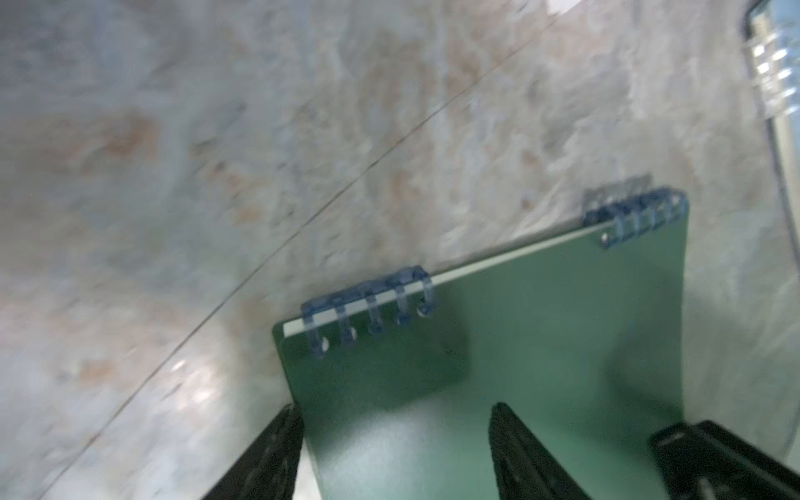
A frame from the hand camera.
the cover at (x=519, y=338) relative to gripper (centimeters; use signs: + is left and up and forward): (-5, +1, +3)
